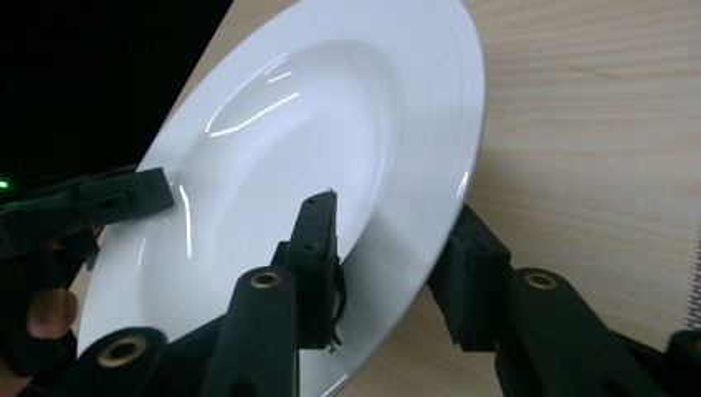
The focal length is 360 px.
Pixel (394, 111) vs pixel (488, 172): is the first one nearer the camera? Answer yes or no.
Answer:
Yes
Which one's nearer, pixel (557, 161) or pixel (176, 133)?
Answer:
Pixel (557, 161)
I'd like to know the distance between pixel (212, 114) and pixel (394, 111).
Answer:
142 mm
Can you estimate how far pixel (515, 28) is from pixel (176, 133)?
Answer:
211 mm
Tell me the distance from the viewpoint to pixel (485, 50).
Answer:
210 mm
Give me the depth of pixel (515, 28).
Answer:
204 mm
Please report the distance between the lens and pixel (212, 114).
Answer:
217 mm
